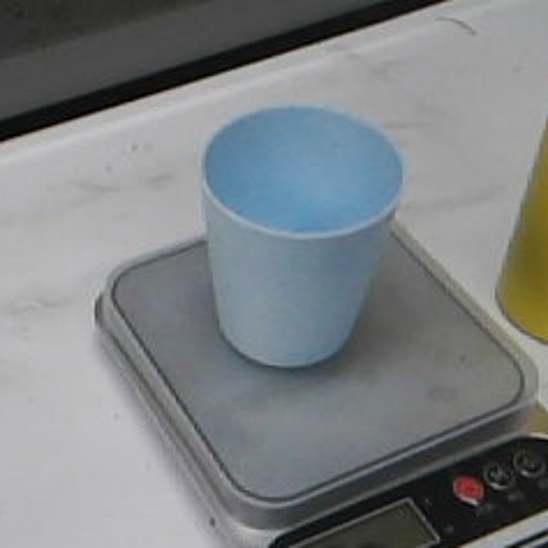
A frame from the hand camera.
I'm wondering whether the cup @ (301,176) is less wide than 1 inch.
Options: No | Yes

No

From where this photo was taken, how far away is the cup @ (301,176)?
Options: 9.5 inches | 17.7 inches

17.7 inches

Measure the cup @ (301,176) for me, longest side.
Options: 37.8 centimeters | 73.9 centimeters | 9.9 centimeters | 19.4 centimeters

9.9 centimeters

